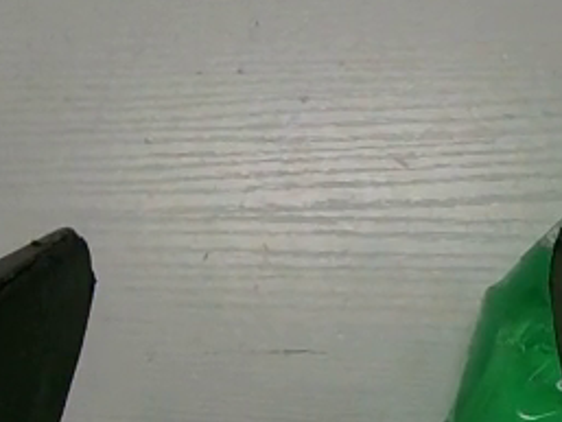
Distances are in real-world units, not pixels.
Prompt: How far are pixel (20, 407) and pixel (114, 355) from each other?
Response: 0.151 m

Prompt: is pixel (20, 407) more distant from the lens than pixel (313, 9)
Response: no

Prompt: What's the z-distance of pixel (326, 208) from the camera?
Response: 0.273 m

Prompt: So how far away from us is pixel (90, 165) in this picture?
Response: 0.287 m

